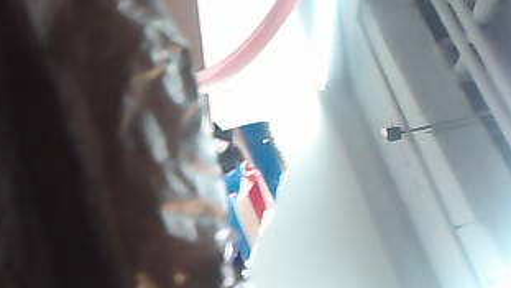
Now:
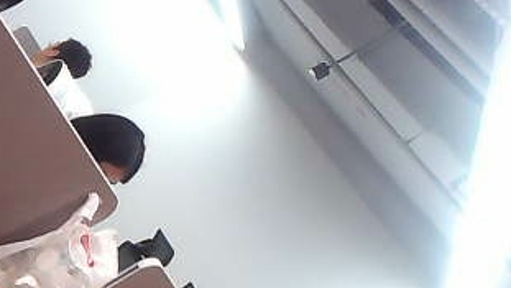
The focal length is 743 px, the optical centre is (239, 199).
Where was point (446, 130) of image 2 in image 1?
[496, 228]
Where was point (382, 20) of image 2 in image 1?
[465, 103]
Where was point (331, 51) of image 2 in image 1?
[408, 118]
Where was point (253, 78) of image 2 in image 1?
[325, 121]
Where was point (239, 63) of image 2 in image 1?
[317, 103]
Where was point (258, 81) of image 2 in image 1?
[329, 126]
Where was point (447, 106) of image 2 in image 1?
[505, 205]
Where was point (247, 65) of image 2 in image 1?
[323, 107]
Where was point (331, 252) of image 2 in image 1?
out of view
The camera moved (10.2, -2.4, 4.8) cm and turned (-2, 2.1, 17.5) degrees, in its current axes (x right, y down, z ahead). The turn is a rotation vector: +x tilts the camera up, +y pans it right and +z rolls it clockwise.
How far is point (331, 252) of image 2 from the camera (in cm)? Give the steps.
Match in image 1: out of view, so can't triangulate
Estimated depth ≈ 535.1 cm
